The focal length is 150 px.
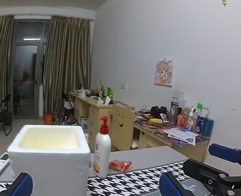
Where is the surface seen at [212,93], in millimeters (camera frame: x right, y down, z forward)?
(837, -79, 1216)

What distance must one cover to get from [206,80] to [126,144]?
96.1 cm

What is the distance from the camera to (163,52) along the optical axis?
1775 mm

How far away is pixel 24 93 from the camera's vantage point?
334.6 cm

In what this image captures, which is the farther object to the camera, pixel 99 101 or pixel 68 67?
pixel 68 67

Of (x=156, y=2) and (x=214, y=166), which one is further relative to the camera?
(x=156, y=2)

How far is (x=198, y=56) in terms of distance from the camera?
1.352 m

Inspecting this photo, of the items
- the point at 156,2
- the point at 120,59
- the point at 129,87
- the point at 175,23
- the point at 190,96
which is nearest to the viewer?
the point at 190,96

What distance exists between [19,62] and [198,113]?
387.2 cm

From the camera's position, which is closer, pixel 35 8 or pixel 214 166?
pixel 214 166

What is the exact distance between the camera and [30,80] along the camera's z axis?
3.391m

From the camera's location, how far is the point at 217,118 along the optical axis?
1.150 meters

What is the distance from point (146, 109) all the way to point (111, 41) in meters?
1.736

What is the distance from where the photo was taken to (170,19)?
1654 mm

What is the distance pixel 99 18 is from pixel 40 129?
382.9 cm

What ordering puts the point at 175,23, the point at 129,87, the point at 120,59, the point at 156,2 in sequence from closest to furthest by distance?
1. the point at 175,23
2. the point at 156,2
3. the point at 129,87
4. the point at 120,59

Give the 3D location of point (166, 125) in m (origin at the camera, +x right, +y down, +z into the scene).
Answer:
(0.413, 0.227, 1.319)

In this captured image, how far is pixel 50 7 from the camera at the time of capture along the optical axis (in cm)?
325.6

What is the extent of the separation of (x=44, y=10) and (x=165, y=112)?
3.770 meters

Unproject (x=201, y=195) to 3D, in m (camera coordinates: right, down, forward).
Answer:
(0.290, 0.298, 0.386)

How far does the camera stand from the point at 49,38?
3.340 metres

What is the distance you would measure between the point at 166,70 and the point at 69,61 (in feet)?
8.929

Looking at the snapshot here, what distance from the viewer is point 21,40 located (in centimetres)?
313.7
